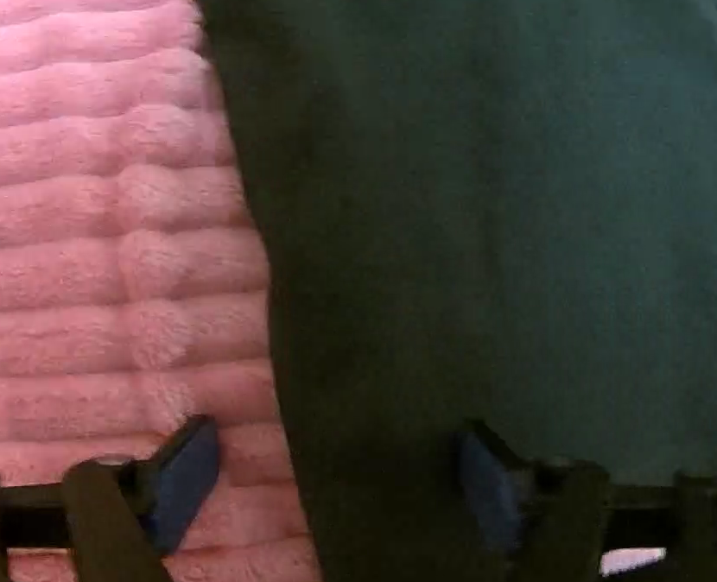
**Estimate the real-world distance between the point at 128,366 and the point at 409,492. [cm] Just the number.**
6.9

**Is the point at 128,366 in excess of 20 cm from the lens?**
No.

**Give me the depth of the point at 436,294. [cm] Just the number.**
14.5

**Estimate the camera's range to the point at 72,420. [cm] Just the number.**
13.0

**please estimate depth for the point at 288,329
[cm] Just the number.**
14.1

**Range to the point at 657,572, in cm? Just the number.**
6.5

